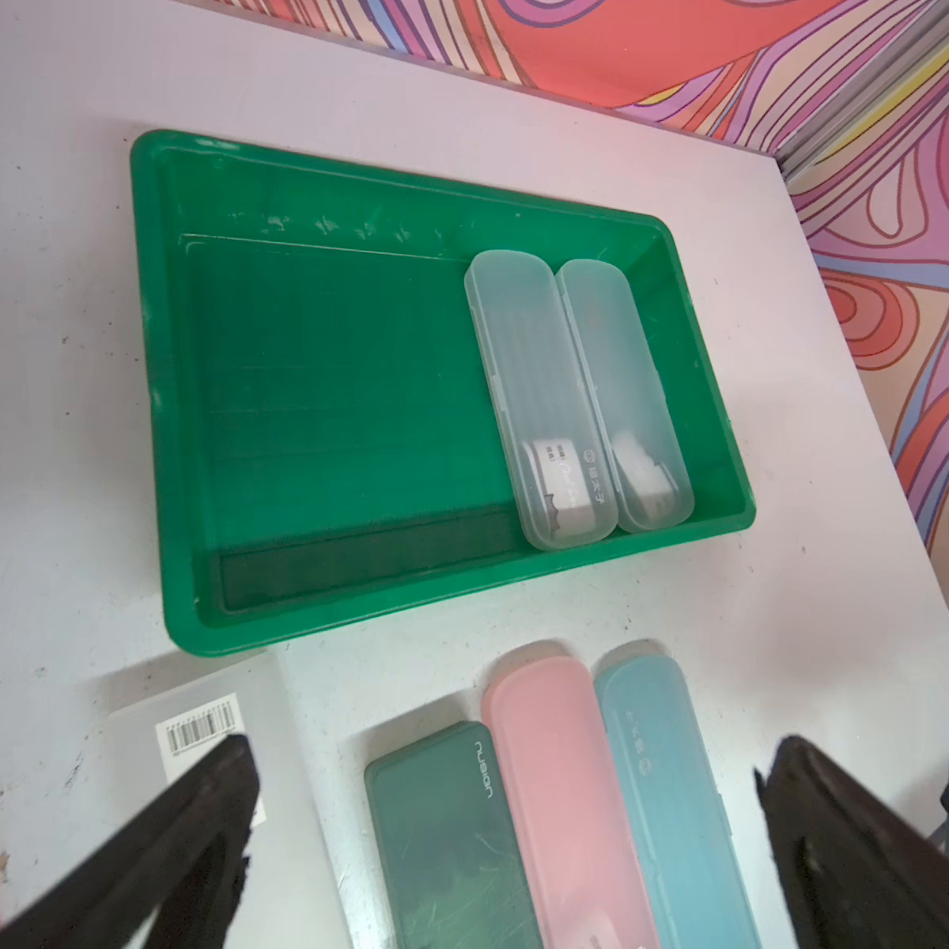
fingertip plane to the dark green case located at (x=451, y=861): 0.09 m
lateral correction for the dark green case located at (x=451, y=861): left
